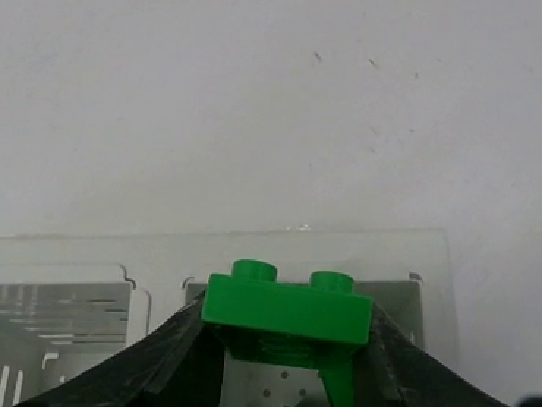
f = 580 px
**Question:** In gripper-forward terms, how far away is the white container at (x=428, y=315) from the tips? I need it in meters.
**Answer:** 0.015 m

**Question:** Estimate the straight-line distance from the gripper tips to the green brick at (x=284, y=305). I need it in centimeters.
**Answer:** 3.8 cm

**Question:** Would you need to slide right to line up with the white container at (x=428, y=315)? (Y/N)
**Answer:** Y

